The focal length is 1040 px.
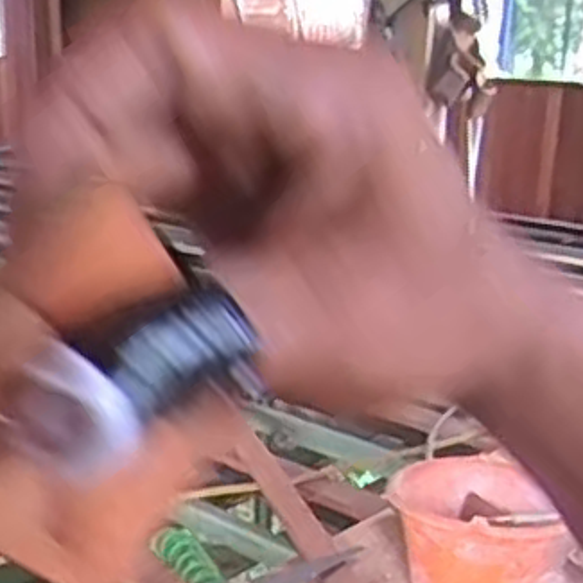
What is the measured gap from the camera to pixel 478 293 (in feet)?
0.75

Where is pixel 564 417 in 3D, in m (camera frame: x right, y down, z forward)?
(0.071, 0.033, 0.274)

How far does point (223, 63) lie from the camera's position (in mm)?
185

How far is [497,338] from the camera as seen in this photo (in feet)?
0.78

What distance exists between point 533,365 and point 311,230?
81 millimetres

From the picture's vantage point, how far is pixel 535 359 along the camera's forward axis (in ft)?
0.83

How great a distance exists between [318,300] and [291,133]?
0.105 feet

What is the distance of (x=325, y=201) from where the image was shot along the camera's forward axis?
200mm

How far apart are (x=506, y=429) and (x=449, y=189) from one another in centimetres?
8.9

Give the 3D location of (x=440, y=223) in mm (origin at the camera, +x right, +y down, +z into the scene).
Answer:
(30, -13, 214)

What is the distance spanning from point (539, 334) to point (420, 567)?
142.2cm

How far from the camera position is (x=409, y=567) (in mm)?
1662

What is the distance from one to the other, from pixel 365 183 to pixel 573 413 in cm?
10.7

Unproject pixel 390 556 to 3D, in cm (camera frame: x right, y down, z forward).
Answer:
(16.5, 44.2, 171.1)

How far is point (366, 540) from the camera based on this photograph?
68.71 inches

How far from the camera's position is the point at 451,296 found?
0.23 m

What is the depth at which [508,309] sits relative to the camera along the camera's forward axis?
23.6cm
